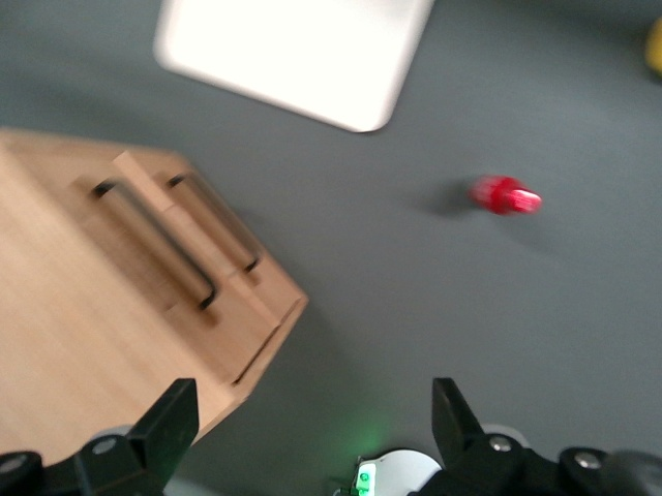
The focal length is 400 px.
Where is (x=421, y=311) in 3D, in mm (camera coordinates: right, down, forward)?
(146, 108, 680)

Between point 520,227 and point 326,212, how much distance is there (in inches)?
12.33

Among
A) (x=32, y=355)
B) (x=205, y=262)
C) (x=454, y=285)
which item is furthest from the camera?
(x=454, y=285)

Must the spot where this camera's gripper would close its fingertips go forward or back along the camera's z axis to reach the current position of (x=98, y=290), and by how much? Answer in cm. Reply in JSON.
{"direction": "forward", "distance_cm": 20.8}

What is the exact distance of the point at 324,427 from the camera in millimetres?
748

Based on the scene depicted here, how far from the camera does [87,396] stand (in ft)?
1.275

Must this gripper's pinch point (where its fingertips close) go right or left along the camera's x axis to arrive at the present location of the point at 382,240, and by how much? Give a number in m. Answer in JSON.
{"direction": "right", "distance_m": 0.087}

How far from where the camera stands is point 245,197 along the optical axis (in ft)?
2.234

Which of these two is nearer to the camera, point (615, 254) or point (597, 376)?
point (615, 254)

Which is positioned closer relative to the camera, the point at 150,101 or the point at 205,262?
the point at 205,262

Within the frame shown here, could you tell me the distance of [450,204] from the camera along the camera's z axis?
25.12 inches

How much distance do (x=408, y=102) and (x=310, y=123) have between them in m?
0.156

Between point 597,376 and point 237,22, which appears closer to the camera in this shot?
point 237,22

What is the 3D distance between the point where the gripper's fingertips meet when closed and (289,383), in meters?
0.621

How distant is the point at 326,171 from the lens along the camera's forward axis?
0.653 meters

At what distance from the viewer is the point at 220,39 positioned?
62.8cm

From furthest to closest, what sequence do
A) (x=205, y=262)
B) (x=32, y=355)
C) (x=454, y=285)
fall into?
(x=454, y=285), (x=205, y=262), (x=32, y=355)

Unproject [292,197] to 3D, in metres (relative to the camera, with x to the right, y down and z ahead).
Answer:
(-0.073, -0.085, 0.670)

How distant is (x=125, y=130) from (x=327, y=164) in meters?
0.355

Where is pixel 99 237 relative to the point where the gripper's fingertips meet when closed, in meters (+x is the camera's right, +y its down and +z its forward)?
(-0.210, -0.064, 0.214)

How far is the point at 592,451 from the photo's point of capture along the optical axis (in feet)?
0.295

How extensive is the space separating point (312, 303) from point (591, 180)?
0.485m

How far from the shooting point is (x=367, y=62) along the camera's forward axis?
610mm

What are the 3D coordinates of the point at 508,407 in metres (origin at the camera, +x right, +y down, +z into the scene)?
(0.303, 0.280, 0.695)

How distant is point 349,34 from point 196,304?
1.509 feet

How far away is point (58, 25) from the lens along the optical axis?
65.6cm

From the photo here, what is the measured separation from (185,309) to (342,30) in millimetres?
473
